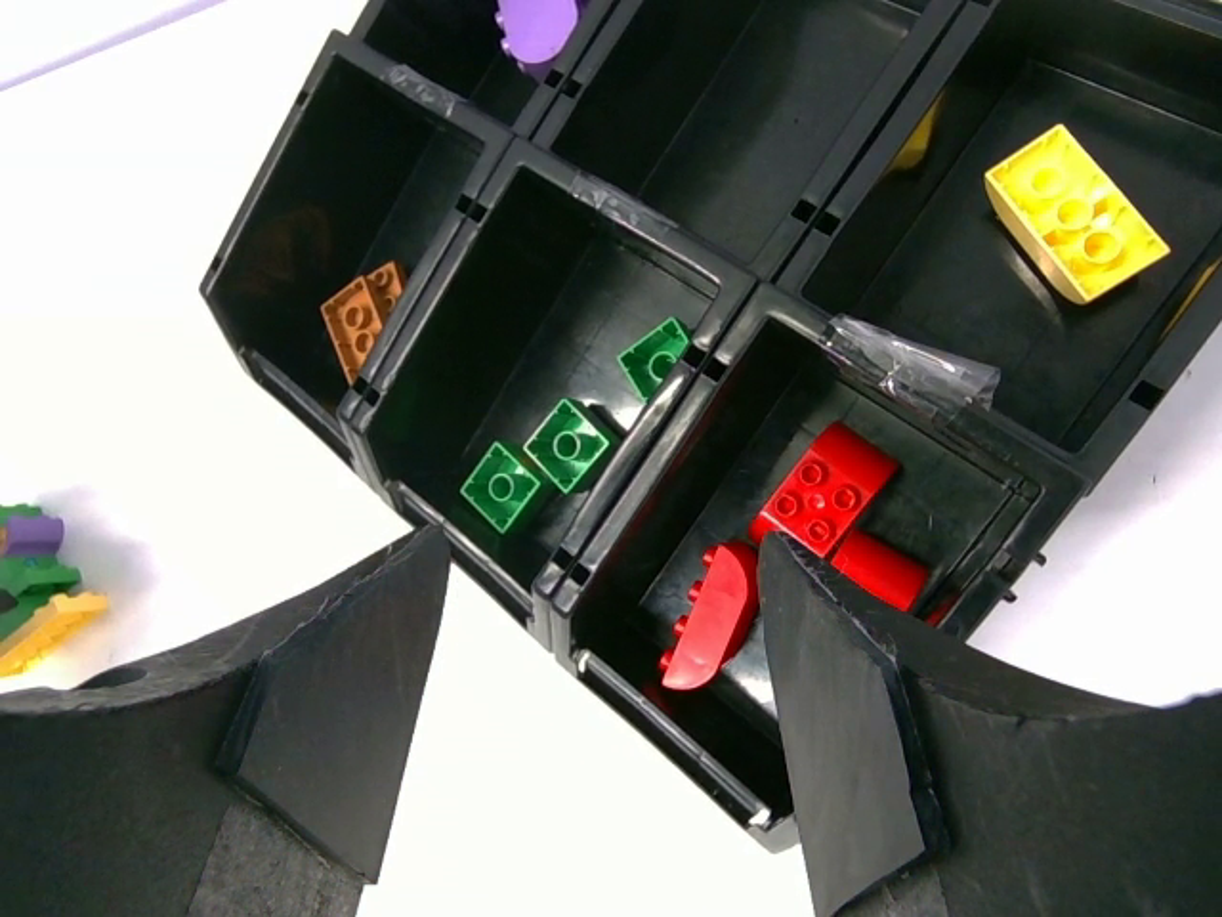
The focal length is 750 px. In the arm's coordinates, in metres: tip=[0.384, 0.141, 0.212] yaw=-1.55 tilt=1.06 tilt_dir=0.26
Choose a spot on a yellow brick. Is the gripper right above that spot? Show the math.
Yellow brick: pixel (1054, 199)
Where the gripper would land: (790, 556)
Offset right in the image ≈ 0.108 m
Offset up in the image ≈ 0.134 m
Image right, in the arm's axes = (cos(yaw), sin(yaw)) = (cos(-1.55), sin(-1.55)) = (0.021, -1.000)
Image up, in the arm's axes = (-sin(yaw), cos(yaw)) = (1.000, 0.021)
Move = offset right · image right + offset up · image up = 0.108 · (0.021, -1.000) + 0.134 · (1.000, 0.021) = (0.136, -0.105) m
New position = tip + move = (0.384, 0.141) + (0.136, -0.105) = (0.520, 0.036) m
Length of the move = √(0.136² + (-0.105)²) = 0.172 m
Lined up (within 0.02 m)? 0.172 ≥ 0.02, so no
